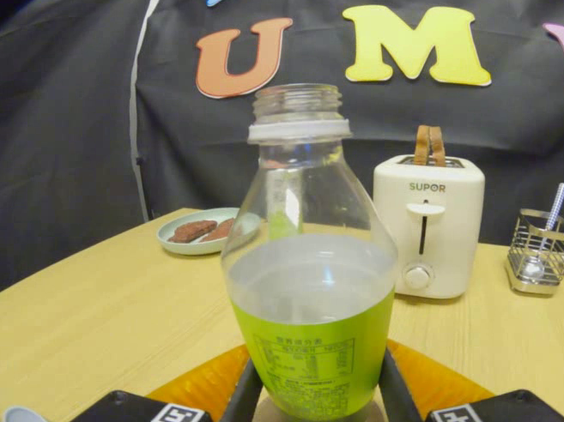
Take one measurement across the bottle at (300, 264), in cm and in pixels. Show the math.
Actual size ≈ 6.0 cm
Edge pixels: (227, 291), (388, 232)
Size in the image = √((388 − 227)² + (291 − 232)²) = 171 px
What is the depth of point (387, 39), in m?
0.437
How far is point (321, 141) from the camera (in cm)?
8.6
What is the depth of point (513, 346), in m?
0.206
